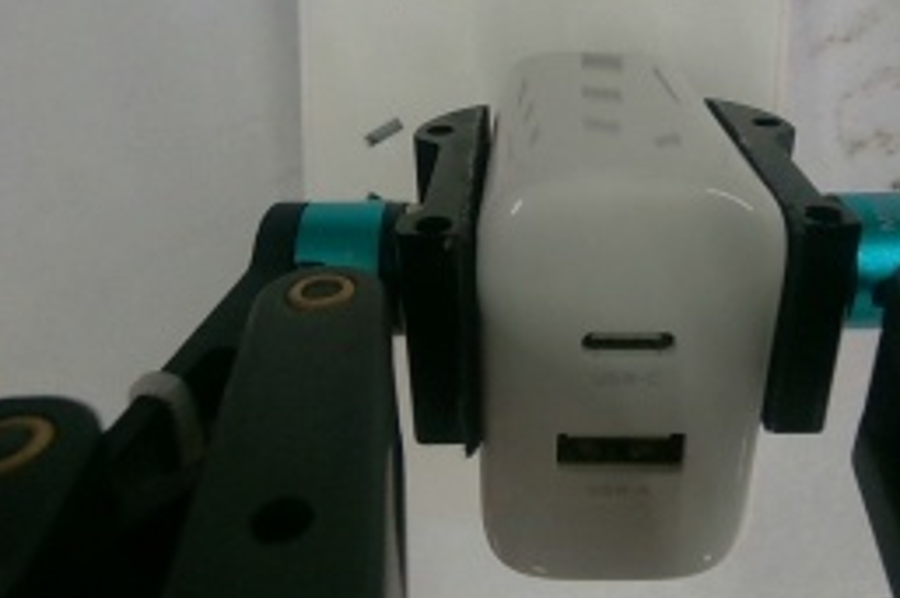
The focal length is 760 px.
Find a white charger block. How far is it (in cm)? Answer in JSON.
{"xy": [632, 218], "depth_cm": 7.7}
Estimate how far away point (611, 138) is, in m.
0.09
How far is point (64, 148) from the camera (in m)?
0.18
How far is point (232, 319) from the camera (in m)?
0.08
